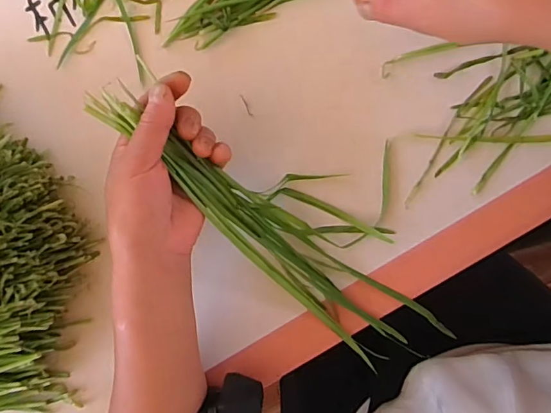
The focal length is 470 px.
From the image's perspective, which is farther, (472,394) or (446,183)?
(446,183)

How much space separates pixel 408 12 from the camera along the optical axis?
0.280 meters

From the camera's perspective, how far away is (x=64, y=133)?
1.324ft

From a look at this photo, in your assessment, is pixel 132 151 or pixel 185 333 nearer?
pixel 132 151

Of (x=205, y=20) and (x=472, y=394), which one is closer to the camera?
(x=472, y=394)

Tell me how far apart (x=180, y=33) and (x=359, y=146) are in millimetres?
178

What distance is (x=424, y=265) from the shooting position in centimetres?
36.2

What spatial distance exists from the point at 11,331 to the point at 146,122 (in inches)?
7.23

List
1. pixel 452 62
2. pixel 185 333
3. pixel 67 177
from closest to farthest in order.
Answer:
pixel 185 333 < pixel 452 62 < pixel 67 177

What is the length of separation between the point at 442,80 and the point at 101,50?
0.285 meters

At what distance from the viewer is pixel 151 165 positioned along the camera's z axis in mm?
301

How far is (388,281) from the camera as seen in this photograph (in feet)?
1.197

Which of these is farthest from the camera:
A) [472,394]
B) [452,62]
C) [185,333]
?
[452,62]

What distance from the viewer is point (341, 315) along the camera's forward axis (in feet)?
1.205

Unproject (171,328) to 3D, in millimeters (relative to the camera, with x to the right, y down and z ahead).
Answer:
(-69, 82, 314)

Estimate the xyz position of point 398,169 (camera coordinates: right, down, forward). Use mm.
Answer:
(96, -29, 366)

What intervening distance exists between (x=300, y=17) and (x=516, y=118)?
186mm

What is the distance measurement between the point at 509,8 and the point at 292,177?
0.617 feet

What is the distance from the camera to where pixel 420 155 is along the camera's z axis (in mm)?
364

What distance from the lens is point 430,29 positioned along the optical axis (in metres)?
0.274

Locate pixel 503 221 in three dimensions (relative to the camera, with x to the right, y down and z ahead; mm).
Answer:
(170, 11, 350)

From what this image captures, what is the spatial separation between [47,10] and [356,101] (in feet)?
0.942

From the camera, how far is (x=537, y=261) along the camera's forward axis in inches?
39.45
